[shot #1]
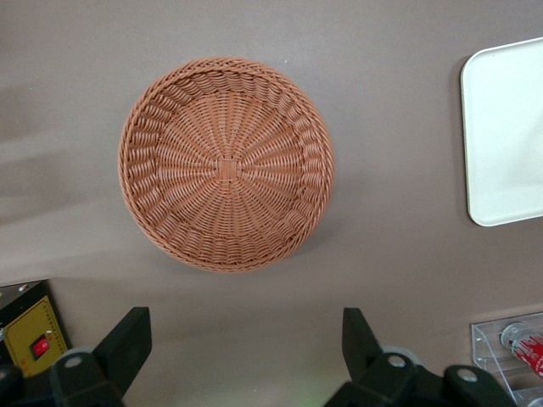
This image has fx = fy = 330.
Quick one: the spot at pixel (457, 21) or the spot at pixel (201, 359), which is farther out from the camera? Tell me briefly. It's the spot at pixel (201, 359).
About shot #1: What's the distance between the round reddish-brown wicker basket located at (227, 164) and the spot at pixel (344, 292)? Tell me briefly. roughly 28.7 centimeters
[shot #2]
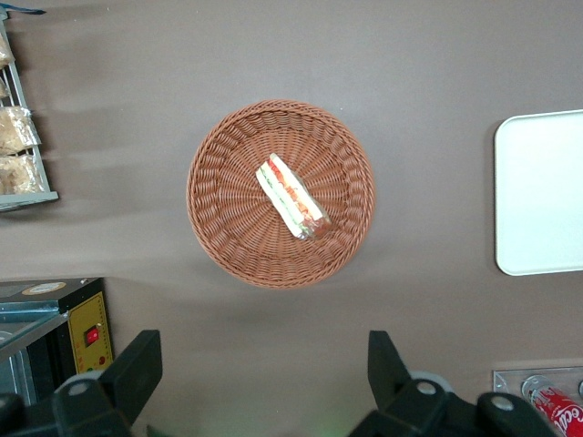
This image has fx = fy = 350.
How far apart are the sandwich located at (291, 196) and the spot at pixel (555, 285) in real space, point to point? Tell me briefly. About 48.9 centimeters, straight-line.
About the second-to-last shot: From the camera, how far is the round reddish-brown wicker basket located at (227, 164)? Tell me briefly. 48.9 centimeters or so.
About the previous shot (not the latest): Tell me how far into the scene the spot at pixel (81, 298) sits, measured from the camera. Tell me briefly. About 54.8 centimeters.
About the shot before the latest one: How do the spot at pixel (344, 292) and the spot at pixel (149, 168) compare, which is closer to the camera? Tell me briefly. The spot at pixel (149, 168) is in front.
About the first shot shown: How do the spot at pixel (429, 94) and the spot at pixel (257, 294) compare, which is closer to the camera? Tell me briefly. Going with the spot at pixel (429, 94).
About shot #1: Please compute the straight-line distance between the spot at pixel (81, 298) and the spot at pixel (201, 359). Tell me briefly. Somewhere around 22.8 centimeters.
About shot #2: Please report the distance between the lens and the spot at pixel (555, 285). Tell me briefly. Looks like 60.8 centimeters.
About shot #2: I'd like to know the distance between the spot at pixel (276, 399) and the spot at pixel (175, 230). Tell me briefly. That's roughly 36.5 centimeters.
